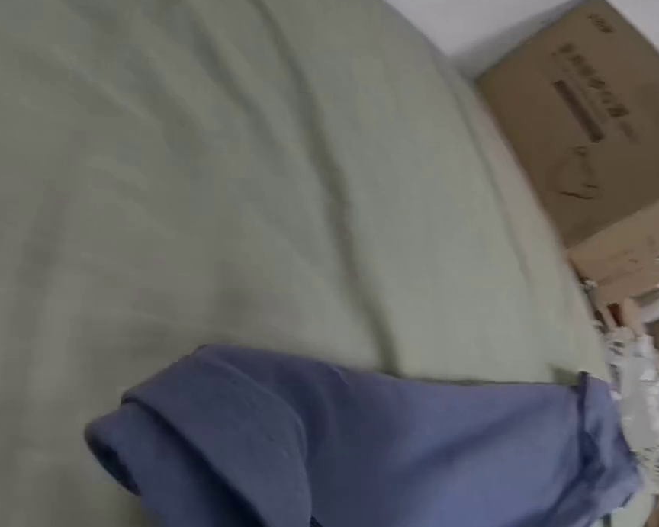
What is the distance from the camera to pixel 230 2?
13.01 inches

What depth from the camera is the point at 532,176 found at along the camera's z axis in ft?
3.327

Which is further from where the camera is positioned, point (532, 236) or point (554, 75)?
point (554, 75)

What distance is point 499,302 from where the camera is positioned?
397 millimetres

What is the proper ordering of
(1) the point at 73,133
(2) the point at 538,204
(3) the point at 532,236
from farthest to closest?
(2) the point at 538,204 > (3) the point at 532,236 > (1) the point at 73,133

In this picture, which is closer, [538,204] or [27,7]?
[27,7]

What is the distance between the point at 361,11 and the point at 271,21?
38.5 centimetres

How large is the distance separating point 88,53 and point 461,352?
0.292m

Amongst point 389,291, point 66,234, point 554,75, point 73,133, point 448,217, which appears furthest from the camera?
point 554,75

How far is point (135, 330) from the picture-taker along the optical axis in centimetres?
13.6

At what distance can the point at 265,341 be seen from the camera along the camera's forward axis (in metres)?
0.173

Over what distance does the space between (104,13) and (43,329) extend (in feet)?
0.668

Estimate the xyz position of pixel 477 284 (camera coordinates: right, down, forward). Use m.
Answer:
(0.130, 0.016, 0.371)

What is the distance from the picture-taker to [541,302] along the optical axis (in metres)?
0.521

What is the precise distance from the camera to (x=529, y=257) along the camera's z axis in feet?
1.907

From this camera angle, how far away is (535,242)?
0.671 meters

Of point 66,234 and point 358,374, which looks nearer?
point 66,234

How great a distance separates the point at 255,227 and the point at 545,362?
380 millimetres

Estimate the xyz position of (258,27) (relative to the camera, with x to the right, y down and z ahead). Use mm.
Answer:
(-53, -202, 335)

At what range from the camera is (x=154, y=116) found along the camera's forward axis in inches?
7.69

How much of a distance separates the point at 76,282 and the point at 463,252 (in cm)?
32.8

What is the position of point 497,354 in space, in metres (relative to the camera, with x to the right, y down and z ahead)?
(0.141, 0.070, 0.340)

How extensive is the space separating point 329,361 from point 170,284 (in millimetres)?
80
